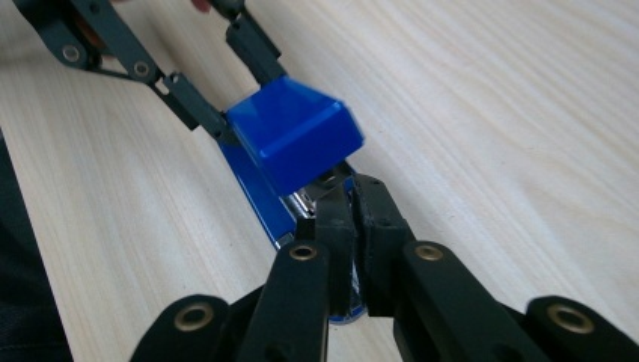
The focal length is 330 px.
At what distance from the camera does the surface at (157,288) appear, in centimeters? About 17.2 centimetres.
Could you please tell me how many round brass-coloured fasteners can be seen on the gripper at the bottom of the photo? Four fasteners.
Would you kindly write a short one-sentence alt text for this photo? Two black grippers meet at a shiny blue object with metal parts.
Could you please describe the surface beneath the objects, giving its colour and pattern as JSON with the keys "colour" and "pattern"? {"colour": "pale beige", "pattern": "wood grain"}
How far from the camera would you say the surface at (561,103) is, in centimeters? Somewhere near 18.2 centimetres.
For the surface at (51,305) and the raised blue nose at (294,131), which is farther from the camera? The surface at (51,305) is more distant.
